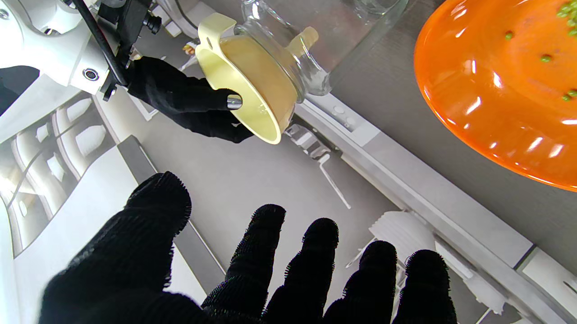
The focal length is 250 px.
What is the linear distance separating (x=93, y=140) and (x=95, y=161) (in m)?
0.075

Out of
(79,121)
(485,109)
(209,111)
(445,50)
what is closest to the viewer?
(445,50)

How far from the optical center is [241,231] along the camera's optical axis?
496mm

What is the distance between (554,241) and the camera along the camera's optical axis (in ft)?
1.153

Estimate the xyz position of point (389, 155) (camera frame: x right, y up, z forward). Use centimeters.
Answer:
(22.1, 3.4, 50.6)

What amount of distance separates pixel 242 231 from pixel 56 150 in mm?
626

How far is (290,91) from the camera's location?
22.9 cm

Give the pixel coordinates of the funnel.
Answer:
[246, 86]

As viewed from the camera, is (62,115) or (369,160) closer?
(369,160)

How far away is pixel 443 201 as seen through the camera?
0.451 meters

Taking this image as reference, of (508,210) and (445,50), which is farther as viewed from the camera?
(508,210)

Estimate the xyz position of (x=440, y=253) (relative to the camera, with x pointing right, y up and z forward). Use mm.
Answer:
(274, -140, 422)

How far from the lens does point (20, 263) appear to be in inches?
25.26

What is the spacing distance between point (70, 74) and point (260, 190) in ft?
1.175

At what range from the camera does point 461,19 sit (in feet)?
0.583

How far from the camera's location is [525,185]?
31.3 cm

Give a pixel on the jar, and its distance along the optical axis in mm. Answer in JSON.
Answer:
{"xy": [288, 59], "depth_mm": 218}

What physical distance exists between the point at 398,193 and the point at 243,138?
0.322 metres

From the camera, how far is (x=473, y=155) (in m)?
0.348
